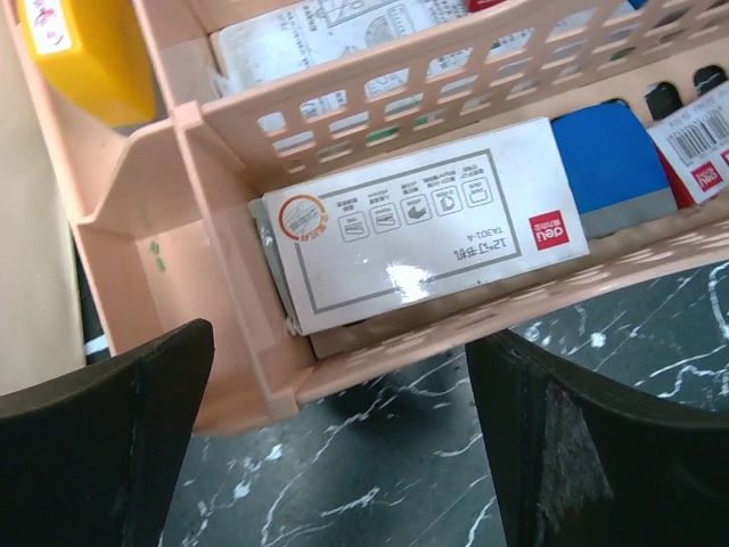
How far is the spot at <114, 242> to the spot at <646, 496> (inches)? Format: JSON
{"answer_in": 7.8}
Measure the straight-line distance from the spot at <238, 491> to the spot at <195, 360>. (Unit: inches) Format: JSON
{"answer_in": 3.9}
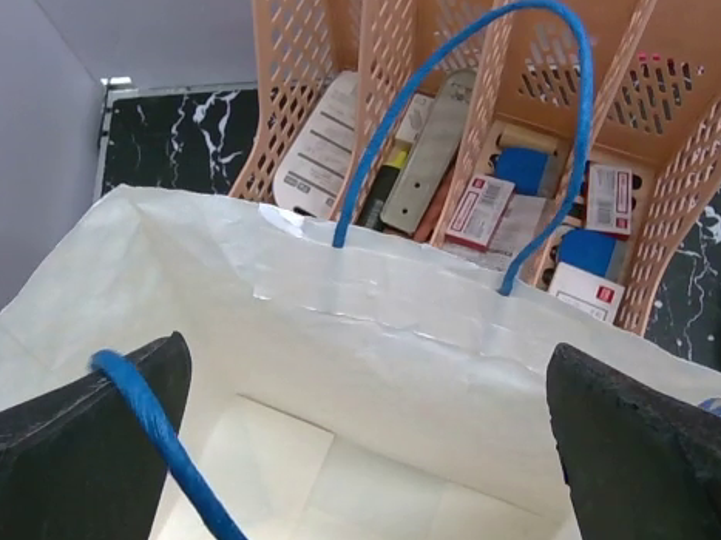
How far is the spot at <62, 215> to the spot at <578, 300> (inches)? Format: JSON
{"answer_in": 18.3}
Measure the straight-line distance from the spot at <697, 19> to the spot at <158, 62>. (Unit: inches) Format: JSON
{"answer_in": 19.2}
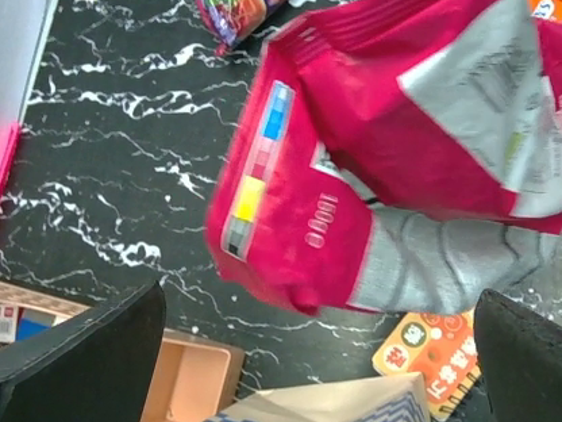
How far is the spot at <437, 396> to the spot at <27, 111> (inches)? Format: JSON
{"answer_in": 20.8}
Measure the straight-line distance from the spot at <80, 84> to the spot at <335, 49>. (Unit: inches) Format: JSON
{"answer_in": 20.7}
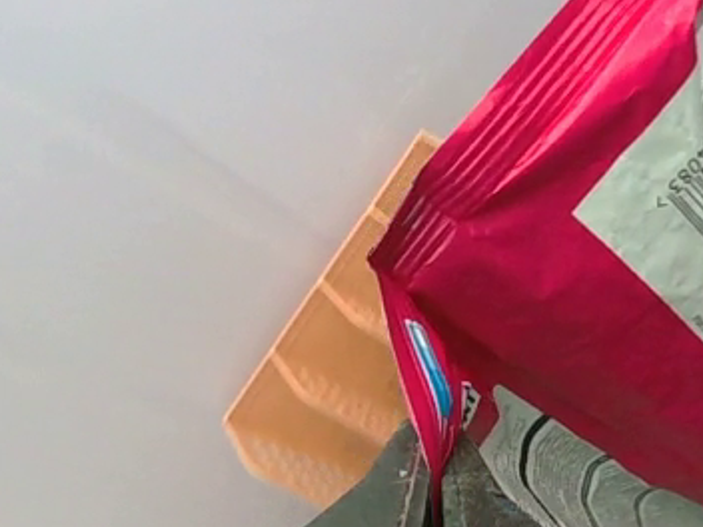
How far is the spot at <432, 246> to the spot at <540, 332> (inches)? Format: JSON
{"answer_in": 1.1}
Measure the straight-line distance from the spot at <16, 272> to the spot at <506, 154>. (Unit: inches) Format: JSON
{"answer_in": 22.7}
